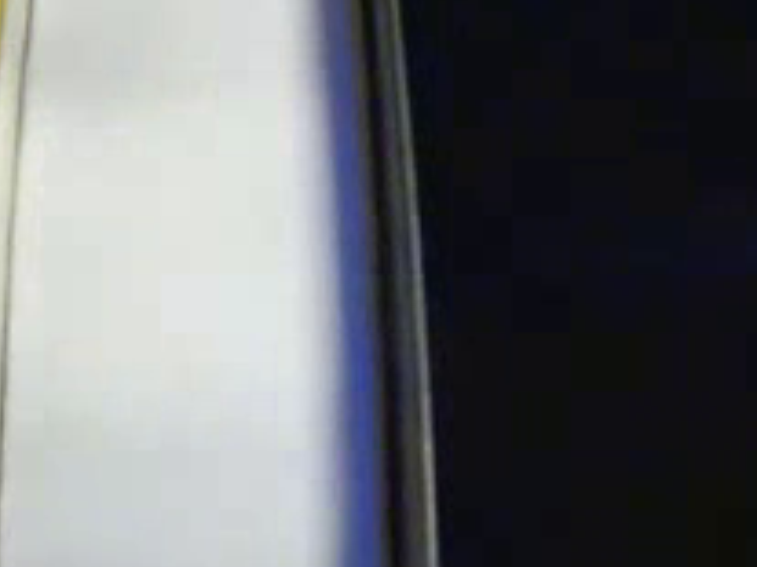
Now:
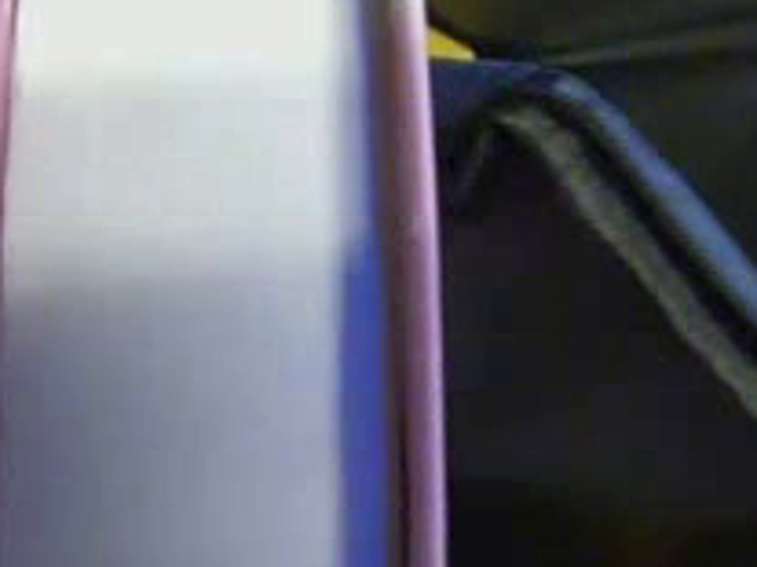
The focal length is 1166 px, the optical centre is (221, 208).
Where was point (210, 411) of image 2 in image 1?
moved
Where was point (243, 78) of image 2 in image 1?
moved
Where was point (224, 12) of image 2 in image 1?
moved
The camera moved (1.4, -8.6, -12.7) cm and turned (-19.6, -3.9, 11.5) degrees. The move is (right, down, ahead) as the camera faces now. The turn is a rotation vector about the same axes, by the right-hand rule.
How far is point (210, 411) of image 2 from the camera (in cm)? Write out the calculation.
Same point in image 1: it moved, so can't triangulate
Estimated depth: about 9.4 cm
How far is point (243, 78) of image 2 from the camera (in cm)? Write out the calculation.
Same point in image 1: it moved, so can't triangulate
Estimated depth: about 10.3 cm
